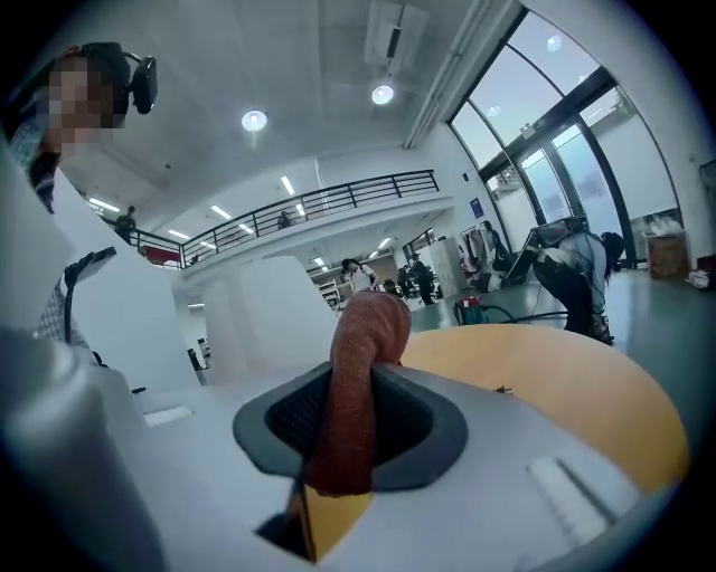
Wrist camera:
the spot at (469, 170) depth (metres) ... 3.06
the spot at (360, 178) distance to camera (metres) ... 4.12
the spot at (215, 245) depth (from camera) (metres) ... 3.78
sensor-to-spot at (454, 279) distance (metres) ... 4.21
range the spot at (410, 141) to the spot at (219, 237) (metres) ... 6.00
